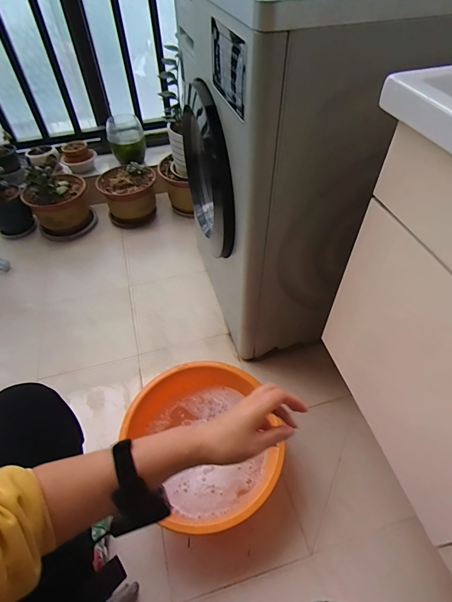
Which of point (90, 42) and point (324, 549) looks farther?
point (90, 42)

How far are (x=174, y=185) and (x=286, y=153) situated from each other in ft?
2.87

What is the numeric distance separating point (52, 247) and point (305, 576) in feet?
4.36

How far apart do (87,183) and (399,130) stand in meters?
1.20

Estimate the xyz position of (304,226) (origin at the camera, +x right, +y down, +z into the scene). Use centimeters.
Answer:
(15.4, -14.7, 66.0)

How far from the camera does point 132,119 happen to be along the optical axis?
139.0 centimetres

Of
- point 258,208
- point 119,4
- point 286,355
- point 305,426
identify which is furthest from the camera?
point 119,4

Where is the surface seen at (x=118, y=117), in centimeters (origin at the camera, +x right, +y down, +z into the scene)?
(-44.6, -76.2, 137.7)

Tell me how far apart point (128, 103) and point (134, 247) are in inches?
27.72

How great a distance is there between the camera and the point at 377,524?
0.71 meters

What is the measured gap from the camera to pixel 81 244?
1353 mm

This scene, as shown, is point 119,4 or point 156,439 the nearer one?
point 156,439

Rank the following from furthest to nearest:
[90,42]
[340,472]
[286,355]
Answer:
1. [90,42]
2. [286,355]
3. [340,472]

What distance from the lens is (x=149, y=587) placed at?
0.68 meters

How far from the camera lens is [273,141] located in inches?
20.16

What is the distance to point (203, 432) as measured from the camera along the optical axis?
1.304ft

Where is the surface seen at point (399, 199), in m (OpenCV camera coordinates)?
(0.224, -0.131, 0.437)

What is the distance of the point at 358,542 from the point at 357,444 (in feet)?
0.65

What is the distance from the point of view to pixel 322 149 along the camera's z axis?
0.55 meters

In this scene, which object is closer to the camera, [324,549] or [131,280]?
[324,549]

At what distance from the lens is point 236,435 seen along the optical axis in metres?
0.39

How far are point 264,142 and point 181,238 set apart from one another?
0.88 meters

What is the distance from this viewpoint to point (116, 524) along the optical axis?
1.292ft
